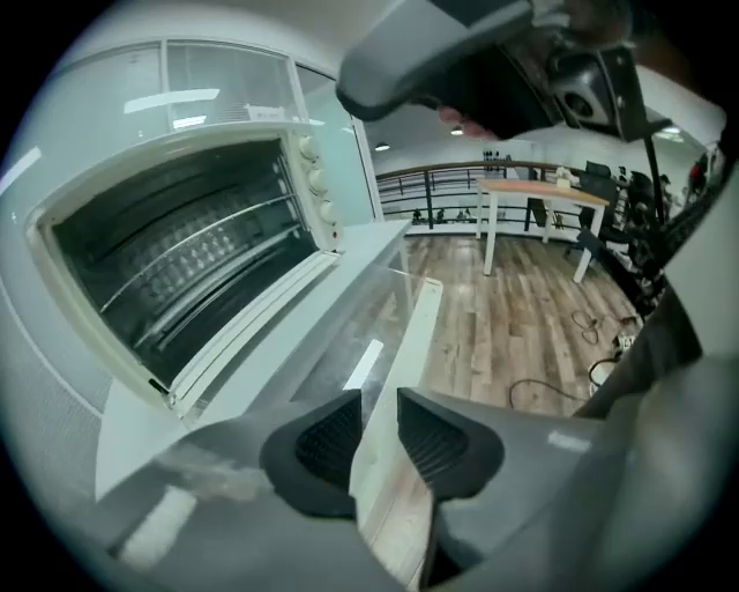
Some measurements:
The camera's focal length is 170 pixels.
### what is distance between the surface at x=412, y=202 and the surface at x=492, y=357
292.9cm

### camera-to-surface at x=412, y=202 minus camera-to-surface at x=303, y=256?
257.5cm

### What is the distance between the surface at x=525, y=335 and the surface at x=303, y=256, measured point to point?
121.5cm

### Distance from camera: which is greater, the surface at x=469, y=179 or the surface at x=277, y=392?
the surface at x=469, y=179

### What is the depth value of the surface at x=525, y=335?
84.6cm

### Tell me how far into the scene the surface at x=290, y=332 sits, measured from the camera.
19.7cm

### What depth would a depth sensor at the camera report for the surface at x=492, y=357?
80.6cm

